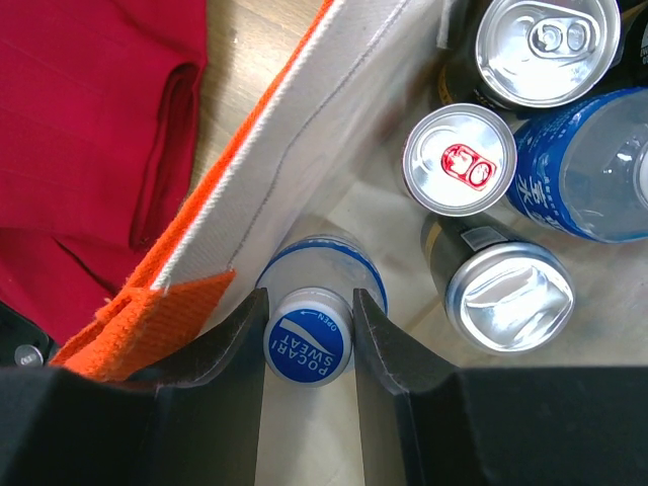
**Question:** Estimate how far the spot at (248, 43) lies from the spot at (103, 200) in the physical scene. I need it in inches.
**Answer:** roughly 6.7 in

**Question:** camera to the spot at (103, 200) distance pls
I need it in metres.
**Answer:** 0.316 m or so.

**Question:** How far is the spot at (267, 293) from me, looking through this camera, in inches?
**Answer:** The depth is 5.5 in.

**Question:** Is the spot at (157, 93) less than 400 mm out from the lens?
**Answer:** yep

